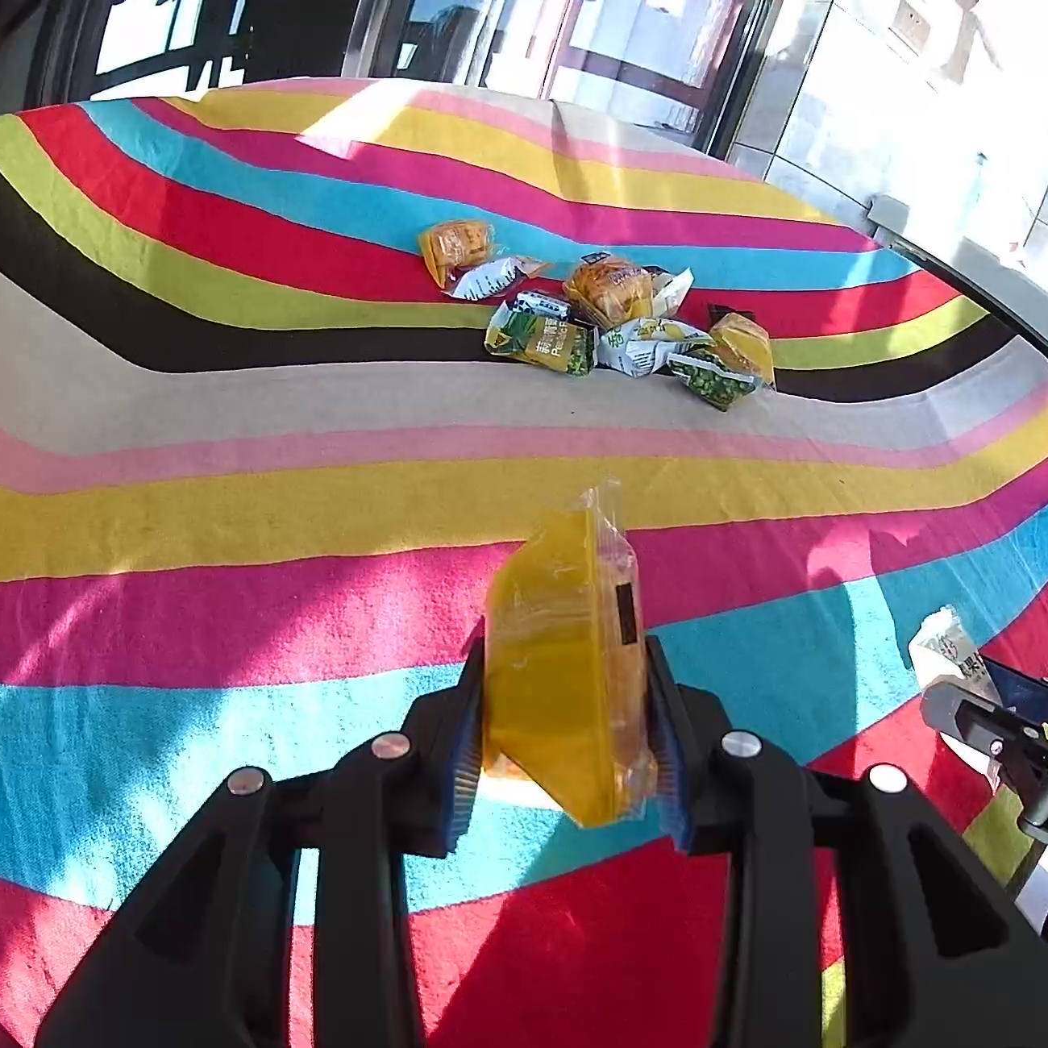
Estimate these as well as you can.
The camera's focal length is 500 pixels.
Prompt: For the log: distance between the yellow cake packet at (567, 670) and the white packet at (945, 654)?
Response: Roughly 16.0 centimeters in a straight line.

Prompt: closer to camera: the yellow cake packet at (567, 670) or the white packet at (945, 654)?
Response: It looks like the yellow cake packet is nearer.

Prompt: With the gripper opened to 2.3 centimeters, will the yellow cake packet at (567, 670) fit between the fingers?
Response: no

